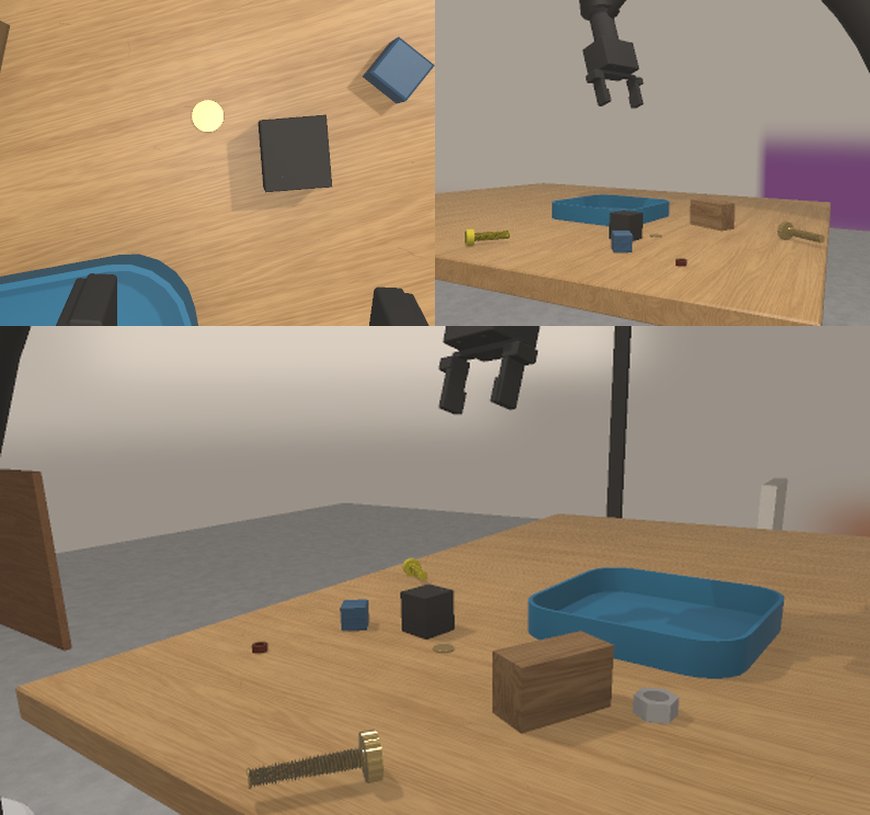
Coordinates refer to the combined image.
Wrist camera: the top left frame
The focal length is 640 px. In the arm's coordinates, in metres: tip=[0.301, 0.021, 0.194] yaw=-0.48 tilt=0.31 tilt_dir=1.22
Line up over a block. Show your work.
Block: pixel (294, 154)
Going straight down, the gripper lands at: (243, 220)
Error right in the picture ≈ 0.024 m
Error up in the picture ≈ 0.041 m
Picture right, in the arm's axes = (cos(yaw), sin(yaw)) = (cos(-0.48), sin(-0.48)) = (0.887, -0.462)
Picture up, in the arm's axes = (-sin(yaw), cos(yaw)) = (0.462, 0.887)
Move = error right × picture right + error up × picture up = 0.024 × (0.887, -0.462) + 0.041 × (0.462, 0.887) = (0.040, 0.025) m
Goal = tip + move = (0.301, 0.021) + (0.040, 0.025) = (0.341, 0.046) m
Distance to move = √(0.040² + 0.025²) = 0.047 m
Lined up before moving (within 0.02 m)? 0.047 ≥ 0.02, so no
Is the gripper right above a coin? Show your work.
Coin: pixel (207, 115)
Going straight down, the gripper lands at: (243, 220)
Error right in the picture ≈ -0.024 m
Error up in the picture ≈ 0.060 m
Picture right, in the arm's axes = (cos(yaw), sin(yaw)) = (cos(-0.48), sin(-0.48)) = (0.887, -0.462)
Picture up, in the arm's axes = (-sin(yaw), cos(yaw)) = (0.462, 0.887)
Move = error right × picture right + error up × picture up = -0.024 × (0.887, -0.462) + 0.060 × (0.462, 0.887) = (0.006, 0.064) m
Goal = tip + move = (0.301, 0.021) + (0.006, 0.064) = (0.307, 0.085) m
Distance to move = √(0.006² + 0.064²) = 0.064 m
Lined up (within 0.02 m)? 0.064 ≥ 0.02, so no
